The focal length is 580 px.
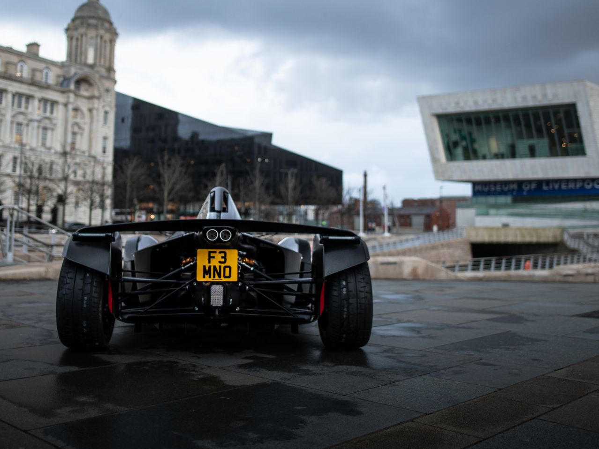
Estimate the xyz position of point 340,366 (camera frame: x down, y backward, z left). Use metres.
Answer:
(1.11, -4.55, -0.32)

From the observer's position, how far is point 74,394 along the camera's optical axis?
3393 mm

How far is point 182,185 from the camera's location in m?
77.8

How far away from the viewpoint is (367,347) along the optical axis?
17.9 feet

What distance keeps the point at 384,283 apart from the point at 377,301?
541 cm

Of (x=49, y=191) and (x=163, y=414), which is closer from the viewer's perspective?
(x=163, y=414)

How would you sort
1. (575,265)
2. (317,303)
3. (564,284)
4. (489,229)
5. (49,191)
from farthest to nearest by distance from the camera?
(49,191)
(489,229)
(575,265)
(564,284)
(317,303)

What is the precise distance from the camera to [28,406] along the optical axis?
3.09 m

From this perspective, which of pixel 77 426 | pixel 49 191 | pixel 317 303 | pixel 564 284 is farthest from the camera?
pixel 49 191

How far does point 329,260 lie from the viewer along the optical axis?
4.86 metres

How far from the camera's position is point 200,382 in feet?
12.6

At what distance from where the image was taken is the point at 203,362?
455cm

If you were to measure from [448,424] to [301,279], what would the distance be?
78.4 inches

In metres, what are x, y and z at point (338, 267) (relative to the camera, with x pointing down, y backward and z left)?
(0.36, -4.84, -0.32)

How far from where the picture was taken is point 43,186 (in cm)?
6383

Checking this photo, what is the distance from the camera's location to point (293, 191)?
7916 centimetres

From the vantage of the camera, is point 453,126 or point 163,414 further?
point 453,126

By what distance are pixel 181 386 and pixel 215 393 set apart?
0.90ft

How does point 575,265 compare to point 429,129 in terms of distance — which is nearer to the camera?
point 575,265

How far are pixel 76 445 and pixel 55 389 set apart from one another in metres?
1.09

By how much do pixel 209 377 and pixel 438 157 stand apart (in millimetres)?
69891

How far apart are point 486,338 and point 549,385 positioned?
2.13m

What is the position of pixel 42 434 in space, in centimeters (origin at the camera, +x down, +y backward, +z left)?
(100, -264, 122)
